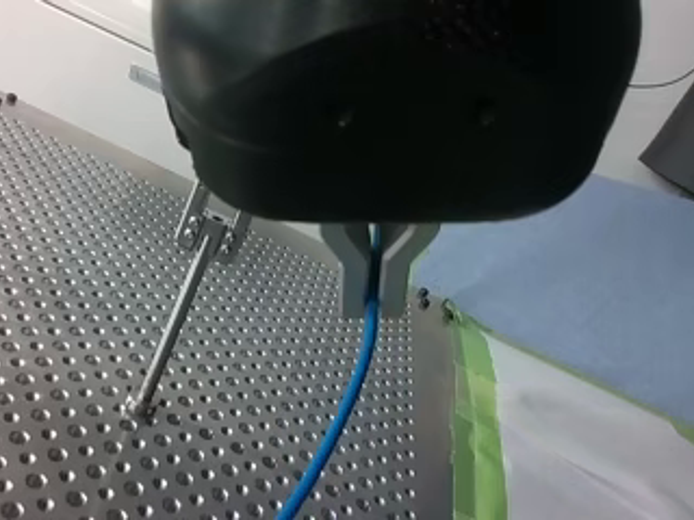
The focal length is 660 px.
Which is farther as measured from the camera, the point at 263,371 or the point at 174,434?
the point at 263,371

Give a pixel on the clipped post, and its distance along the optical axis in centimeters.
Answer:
(176,326), 34.7 centimeters

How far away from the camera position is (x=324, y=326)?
0.562m

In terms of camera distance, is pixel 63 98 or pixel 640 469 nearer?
pixel 640 469

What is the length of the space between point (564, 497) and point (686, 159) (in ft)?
3.039

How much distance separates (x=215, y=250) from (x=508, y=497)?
0.909 ft

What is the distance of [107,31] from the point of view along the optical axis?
112.5 cm

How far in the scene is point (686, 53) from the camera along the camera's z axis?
1.238m

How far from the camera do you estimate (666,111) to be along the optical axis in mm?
1280

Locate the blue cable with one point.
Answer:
(341, 412)

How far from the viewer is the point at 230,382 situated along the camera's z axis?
0.433 m

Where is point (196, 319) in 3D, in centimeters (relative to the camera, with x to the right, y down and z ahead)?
(-11.0, 4.4, 47.8)

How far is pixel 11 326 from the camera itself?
1.244 ft

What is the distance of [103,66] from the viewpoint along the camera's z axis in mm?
1139

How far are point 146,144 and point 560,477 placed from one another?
91.4 centimetres

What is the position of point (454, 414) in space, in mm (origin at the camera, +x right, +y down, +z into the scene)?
(86, 124, 527)

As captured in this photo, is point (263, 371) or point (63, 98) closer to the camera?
point (263, 371)

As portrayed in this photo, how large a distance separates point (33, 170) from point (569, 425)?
539mm

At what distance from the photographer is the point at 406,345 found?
0.602m
